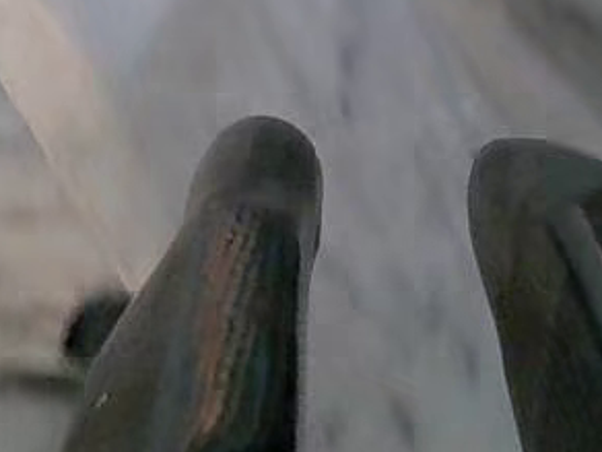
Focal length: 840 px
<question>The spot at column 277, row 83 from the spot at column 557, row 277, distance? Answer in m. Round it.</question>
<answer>0.57 m</answer>
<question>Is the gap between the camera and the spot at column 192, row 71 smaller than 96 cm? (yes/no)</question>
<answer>yes</answer>
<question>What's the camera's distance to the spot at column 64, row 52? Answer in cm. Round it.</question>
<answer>62 cm</answer>
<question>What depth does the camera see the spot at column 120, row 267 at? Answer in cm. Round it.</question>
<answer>63 cm</answer>
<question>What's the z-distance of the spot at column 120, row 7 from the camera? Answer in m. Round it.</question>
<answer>0.62 m</answer>
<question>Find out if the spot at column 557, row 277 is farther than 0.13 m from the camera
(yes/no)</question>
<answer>no</answer>
